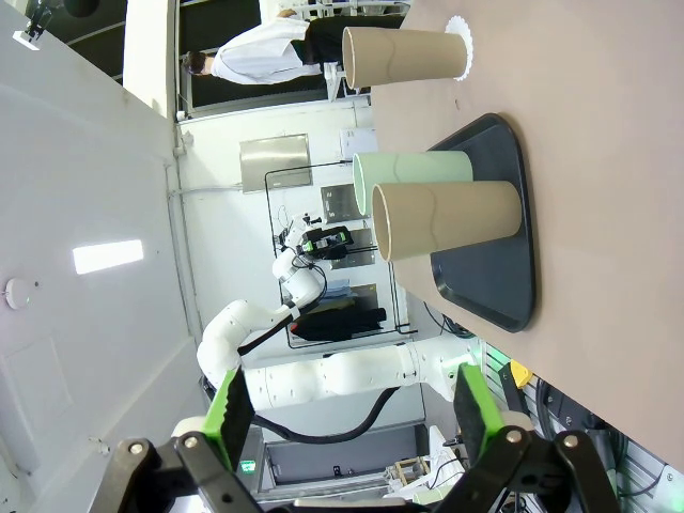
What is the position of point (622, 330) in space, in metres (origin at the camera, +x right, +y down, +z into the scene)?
(0.226, 0.053, 0.261)

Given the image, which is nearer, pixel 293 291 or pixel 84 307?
pixel 293 291

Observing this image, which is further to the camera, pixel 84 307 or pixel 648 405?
pixel 84 307

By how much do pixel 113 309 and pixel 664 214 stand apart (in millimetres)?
3166

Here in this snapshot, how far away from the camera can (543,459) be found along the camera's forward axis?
89 mm

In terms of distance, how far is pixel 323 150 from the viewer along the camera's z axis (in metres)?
4.35

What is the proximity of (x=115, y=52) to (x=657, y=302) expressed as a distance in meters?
5.34

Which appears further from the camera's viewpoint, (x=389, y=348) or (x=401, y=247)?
(x=389, y=348)

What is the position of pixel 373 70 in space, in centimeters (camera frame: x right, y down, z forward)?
(3.1, -24.3, 43.8)

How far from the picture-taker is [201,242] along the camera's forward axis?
431.9 cm

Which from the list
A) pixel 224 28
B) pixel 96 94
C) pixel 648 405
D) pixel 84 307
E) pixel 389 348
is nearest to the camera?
pixel 648 405

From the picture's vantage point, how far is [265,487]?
3874 millimetres

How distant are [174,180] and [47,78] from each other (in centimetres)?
229.8

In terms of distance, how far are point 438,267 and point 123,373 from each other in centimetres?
278.5

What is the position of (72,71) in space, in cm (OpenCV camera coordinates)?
(-203.6, -143.8, 207.3)

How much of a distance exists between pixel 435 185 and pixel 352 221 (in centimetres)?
397.0

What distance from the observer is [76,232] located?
221.6 cm

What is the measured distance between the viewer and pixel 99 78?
2.48 meters

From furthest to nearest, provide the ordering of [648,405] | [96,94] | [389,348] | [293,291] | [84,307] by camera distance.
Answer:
[96,94], [84,307], [293,291], [389,348], [648,405]

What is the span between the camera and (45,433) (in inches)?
59.86

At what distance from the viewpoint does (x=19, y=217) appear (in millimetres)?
1620

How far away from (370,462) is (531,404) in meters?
4.42

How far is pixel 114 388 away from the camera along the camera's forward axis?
239.7 centimetres
